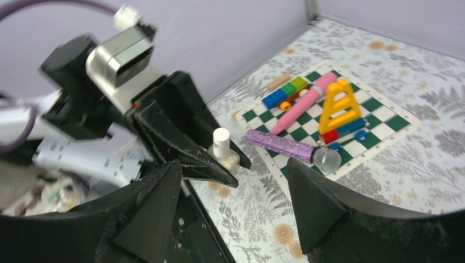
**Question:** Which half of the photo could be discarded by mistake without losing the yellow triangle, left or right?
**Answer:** left

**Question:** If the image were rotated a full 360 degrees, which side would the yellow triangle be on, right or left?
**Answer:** right

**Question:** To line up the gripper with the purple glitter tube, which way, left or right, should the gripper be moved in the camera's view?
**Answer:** right

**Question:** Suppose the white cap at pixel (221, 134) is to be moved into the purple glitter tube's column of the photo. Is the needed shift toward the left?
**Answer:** no

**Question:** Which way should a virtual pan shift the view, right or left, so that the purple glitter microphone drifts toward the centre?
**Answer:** right

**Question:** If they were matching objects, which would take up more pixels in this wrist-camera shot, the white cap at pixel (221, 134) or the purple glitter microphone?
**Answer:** the white cap

